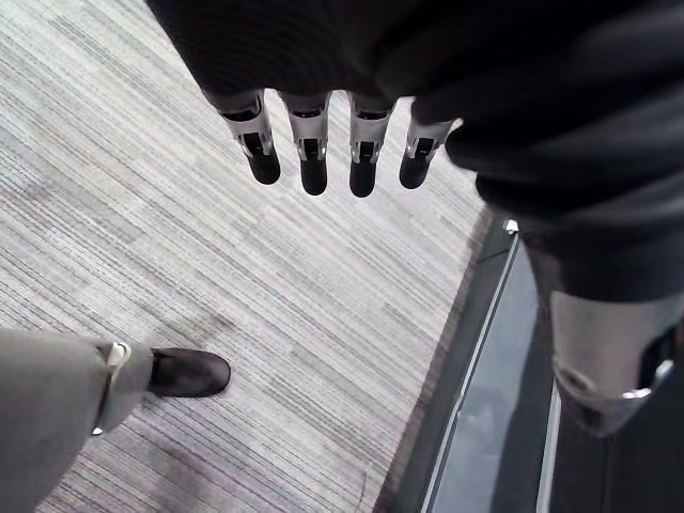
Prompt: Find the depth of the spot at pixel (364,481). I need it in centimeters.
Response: Approx. 54.3 centimeters

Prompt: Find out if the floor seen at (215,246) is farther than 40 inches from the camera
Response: Nope

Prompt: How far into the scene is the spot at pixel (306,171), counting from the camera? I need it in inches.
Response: Approx. 6.6 inches

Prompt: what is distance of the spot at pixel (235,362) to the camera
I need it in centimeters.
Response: Approx. 52.9 centimeters

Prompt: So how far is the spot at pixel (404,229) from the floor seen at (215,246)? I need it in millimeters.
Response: Approx. 400 millimeters

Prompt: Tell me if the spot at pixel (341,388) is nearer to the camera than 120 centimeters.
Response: Yep

